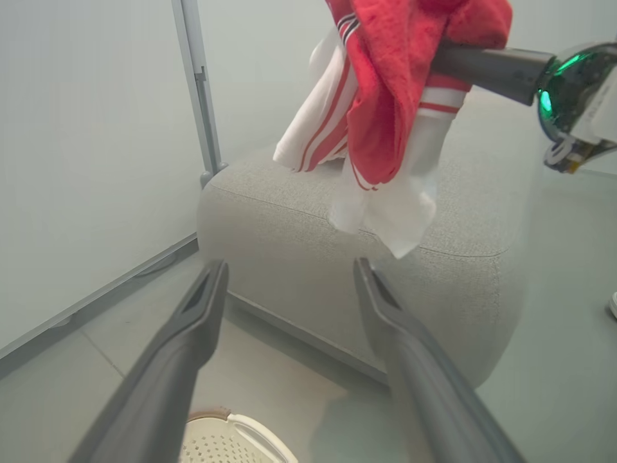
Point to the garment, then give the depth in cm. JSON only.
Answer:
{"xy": [392, 78], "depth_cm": 14.3}

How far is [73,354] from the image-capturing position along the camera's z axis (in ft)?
1.950

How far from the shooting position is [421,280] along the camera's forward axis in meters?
0.371

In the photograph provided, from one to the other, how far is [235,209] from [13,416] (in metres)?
0.516

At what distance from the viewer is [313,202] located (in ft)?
1.472

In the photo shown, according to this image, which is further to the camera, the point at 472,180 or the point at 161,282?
the point at 161,282

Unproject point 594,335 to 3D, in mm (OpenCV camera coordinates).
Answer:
(571, 208, 635)

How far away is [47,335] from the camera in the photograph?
632mm

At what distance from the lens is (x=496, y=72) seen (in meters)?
0.153

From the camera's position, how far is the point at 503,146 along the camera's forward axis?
57.3cm

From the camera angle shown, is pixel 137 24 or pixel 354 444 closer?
pixel 354 444

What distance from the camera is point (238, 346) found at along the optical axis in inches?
24.22

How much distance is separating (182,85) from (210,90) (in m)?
0.090

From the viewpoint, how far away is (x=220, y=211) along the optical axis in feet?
1.734

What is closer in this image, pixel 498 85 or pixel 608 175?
pixel 498 85

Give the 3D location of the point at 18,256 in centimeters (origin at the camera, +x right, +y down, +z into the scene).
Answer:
(-51.7, 4.6, 52.5)

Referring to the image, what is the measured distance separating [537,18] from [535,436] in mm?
1071

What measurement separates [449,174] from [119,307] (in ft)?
2.359
